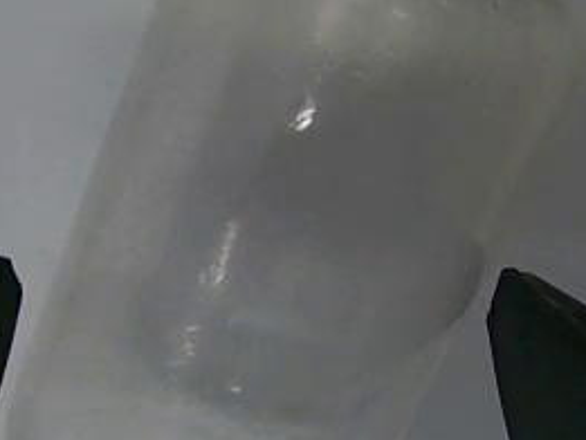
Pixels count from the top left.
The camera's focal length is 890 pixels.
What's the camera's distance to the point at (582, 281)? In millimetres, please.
approximately 183 millimeters

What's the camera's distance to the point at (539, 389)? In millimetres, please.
approximately 125 millimeters

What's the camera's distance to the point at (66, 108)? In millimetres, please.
approximately 199 millimeters

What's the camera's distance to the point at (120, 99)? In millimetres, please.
approximately 196 millimeters

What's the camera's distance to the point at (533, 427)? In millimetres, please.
approximately 129 millimeters

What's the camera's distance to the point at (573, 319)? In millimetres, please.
approximately 118 millimeters

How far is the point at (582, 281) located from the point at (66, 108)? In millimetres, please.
approximately 119 millimeters

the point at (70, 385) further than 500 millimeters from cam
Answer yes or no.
no

